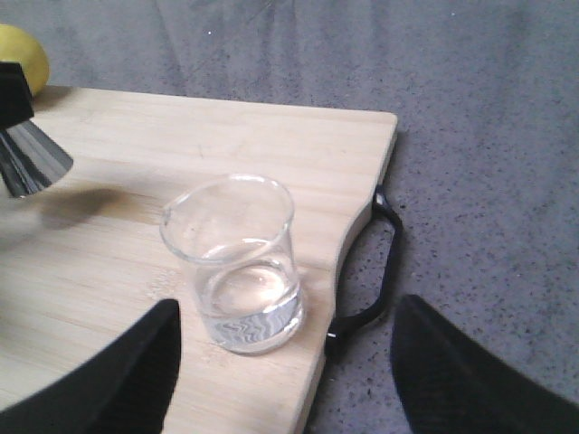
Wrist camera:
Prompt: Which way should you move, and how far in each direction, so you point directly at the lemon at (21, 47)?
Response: 212 millimeters to the left / 65 millimeters up

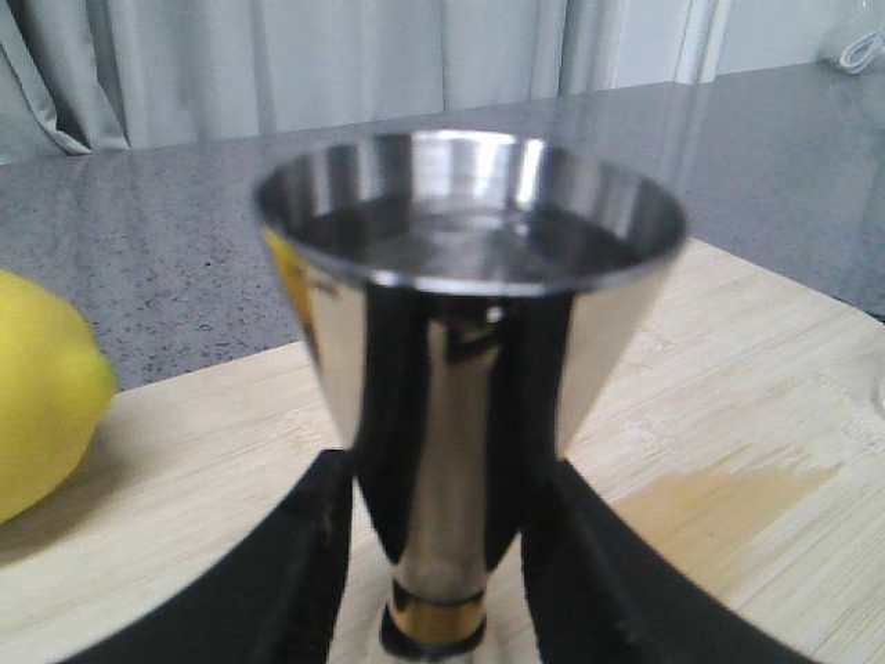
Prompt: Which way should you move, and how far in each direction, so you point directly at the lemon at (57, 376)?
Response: 85 millimeters to the left / 3 millimeters up

